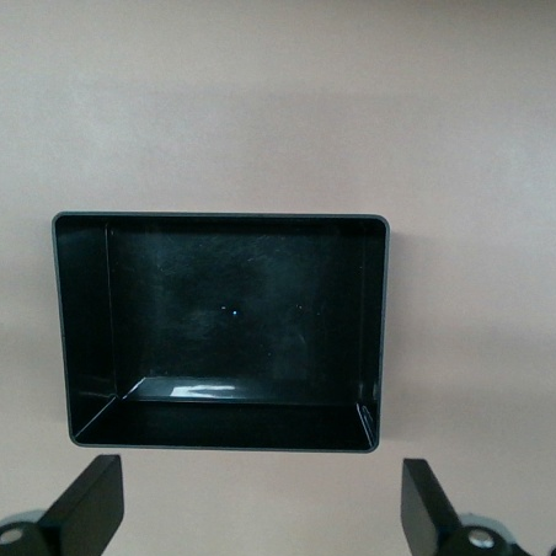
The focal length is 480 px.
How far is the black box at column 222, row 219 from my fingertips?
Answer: 37.6 centimetres.
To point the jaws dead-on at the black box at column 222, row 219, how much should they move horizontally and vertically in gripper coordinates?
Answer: 6.7 centimetres to the left, 10.2 centimetres up.
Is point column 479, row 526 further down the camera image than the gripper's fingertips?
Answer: Yes.
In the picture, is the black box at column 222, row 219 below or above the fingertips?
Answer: Above.
